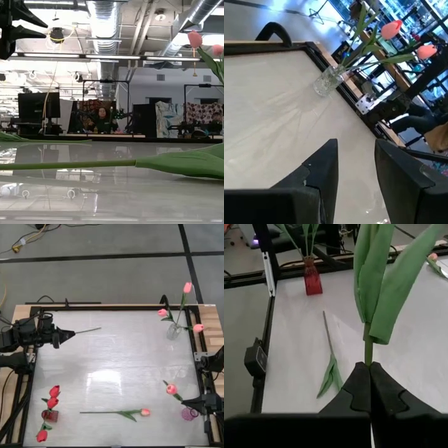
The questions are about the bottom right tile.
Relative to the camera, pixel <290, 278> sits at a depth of 30.8 inches.
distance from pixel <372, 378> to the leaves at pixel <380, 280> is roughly 2.1 inches
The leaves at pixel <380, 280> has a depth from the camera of 4.2 inches.
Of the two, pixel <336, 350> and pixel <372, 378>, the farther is pixel <336, 350>.
